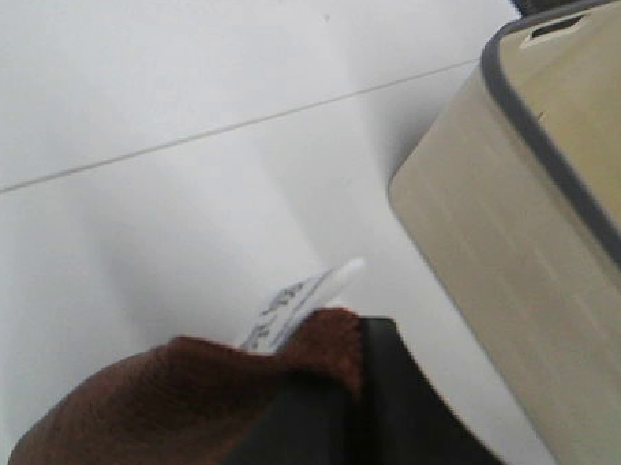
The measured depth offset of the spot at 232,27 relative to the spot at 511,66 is 11.1 cm.
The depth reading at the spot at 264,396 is 11.2 cm.
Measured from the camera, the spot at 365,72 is 69.1 cm away.
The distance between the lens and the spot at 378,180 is 63.7 cm.
